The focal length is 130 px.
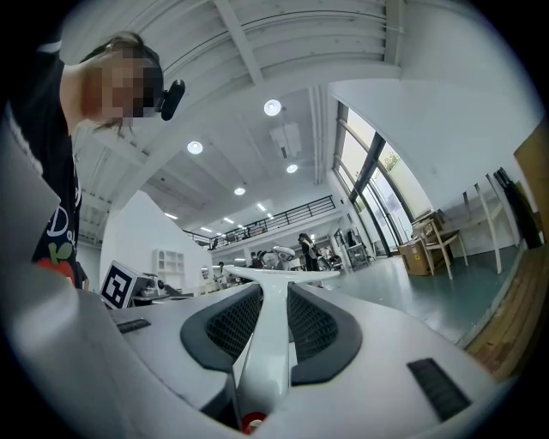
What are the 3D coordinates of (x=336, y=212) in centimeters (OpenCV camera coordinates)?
(297.6, -28.0, 587.4)

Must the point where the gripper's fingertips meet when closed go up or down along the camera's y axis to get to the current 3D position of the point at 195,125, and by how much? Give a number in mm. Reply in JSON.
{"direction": "up", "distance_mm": 1089}

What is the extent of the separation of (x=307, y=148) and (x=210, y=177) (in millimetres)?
4666

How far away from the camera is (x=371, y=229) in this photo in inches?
157.33

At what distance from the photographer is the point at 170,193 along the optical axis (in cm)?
563.8

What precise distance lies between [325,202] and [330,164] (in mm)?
1928

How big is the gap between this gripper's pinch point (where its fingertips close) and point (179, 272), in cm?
446.0

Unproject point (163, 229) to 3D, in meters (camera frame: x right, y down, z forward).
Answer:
(-3.334, 0.340, 3.144)

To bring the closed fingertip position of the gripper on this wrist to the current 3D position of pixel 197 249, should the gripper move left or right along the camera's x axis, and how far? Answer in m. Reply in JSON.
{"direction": "left", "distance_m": 2.927}

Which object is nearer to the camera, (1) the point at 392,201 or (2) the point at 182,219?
(1) the point at 392,201

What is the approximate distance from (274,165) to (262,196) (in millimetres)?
2015

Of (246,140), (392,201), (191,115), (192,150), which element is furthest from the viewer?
(246,140)

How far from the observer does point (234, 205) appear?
24.121ft

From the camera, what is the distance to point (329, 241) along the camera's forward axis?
7.232 m

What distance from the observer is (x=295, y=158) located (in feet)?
18.349

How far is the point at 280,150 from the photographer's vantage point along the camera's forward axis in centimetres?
490.1

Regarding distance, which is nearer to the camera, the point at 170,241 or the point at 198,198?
the point at 170,241

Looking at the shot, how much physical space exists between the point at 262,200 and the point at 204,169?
3.421m

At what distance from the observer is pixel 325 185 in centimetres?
666.4

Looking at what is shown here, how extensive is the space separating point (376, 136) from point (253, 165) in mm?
4799

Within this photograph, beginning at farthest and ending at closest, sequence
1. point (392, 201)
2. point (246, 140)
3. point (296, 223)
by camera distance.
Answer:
point (296, 223) > point (246, 140) > point (392, 201)

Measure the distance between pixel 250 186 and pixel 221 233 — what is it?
3604mm

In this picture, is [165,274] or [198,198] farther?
[198,198]

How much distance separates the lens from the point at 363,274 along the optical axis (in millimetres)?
2701

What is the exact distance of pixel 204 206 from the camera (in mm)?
7580

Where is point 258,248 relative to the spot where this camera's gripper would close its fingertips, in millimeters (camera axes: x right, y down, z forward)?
(-860, 1548, 6575)

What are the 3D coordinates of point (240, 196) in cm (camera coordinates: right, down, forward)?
(-200.4, -123.9, 731.5)
